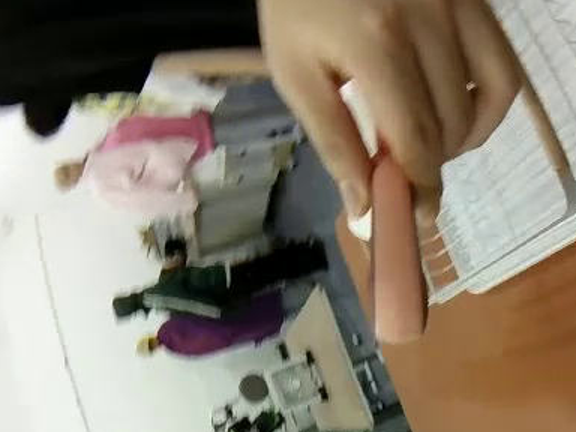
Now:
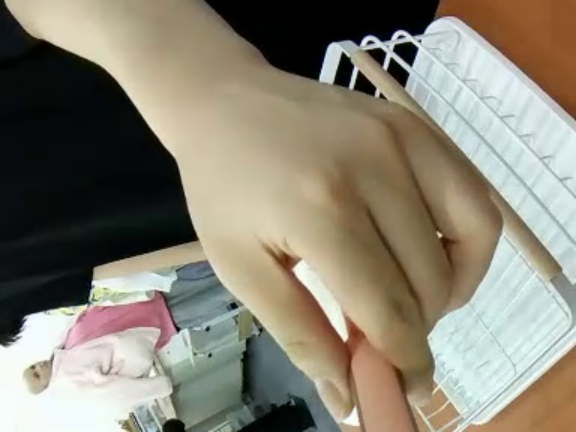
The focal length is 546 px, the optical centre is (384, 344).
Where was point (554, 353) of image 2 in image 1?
[556, 244]
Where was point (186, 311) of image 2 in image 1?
[226, 132]
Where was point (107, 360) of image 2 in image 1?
[139, 167]
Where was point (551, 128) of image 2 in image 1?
out of view
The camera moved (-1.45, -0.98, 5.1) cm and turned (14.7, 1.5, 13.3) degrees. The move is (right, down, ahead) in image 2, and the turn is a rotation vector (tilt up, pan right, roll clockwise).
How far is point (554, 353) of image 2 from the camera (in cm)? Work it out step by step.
Match in image 1: (556, 244)
Lens distortion: too large to triangulate
Depth by eye: about 55.9 cm
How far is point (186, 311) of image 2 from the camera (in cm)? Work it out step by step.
Match in image 1: (226, 132)
Lens distortion: too large to triangulate
Depth by eye: about 298.5 cm
